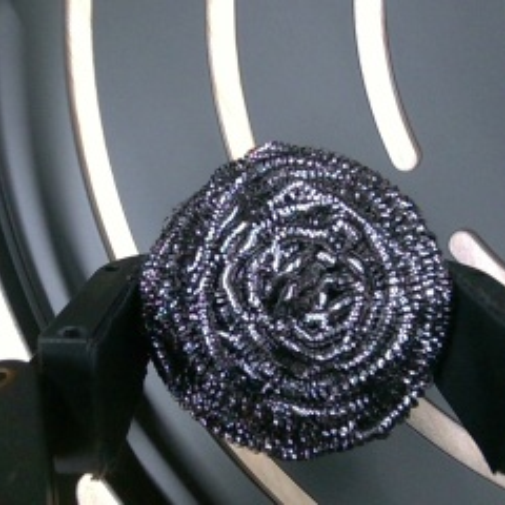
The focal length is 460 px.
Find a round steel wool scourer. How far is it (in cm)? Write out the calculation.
Pixel: (295, 285)
Endpoints: (191, 198), (407, 414)
Apparent size = √((407 − 191)² + (414 − 198)²) = 305 px
True size ≈ 5.3 cm
Depth = focal length × true size / apparent size = 460 × 5.3 / 305 = 8.0 cm
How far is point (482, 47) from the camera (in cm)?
12.1
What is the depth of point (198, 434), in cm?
12.8
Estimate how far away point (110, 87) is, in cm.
12.9
